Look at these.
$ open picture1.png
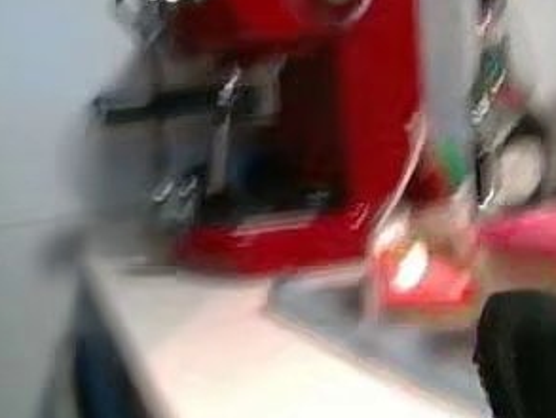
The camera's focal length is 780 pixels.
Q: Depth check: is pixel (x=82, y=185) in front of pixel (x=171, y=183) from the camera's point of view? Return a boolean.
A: false
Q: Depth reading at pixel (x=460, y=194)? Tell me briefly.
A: Roughly 479 millimetres.
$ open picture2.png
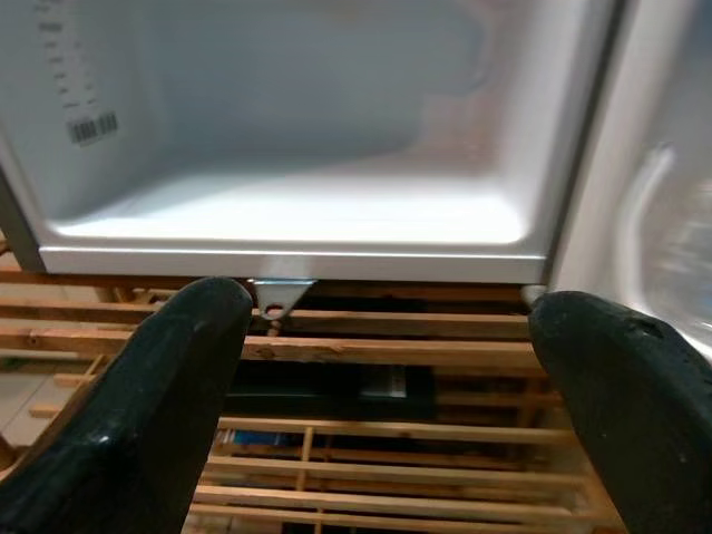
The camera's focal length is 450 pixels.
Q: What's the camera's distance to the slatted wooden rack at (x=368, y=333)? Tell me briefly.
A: 336 millimetres, roughly.
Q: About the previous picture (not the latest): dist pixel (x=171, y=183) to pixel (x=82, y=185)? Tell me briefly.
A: Looks like 196 millimetres.
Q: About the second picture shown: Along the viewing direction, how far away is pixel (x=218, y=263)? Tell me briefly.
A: About 362 millimetres from the camera.
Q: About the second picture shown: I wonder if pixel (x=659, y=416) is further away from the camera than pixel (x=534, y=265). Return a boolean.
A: false
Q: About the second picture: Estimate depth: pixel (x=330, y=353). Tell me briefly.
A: 315 millimetres or so.
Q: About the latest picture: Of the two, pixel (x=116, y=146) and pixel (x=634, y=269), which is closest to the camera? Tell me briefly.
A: That's pixel (x=634, y=269).
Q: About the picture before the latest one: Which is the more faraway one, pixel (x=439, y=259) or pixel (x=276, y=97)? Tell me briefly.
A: The more distant is pixel (x=276, y=97).
